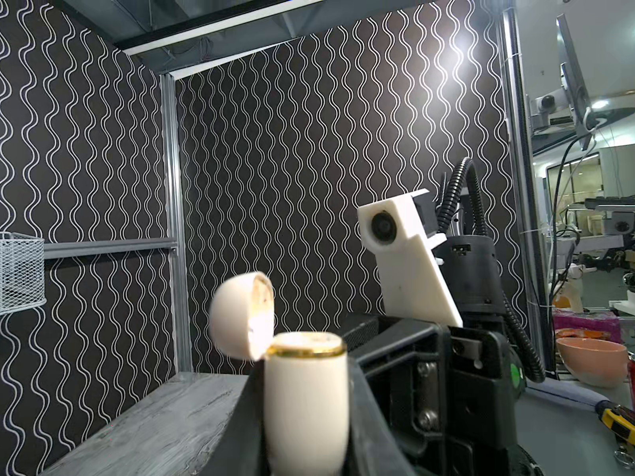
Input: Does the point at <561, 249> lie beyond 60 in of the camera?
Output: No.
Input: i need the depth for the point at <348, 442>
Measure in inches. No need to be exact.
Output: 3 in.
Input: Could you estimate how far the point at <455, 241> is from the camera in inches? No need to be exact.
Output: 9 in.
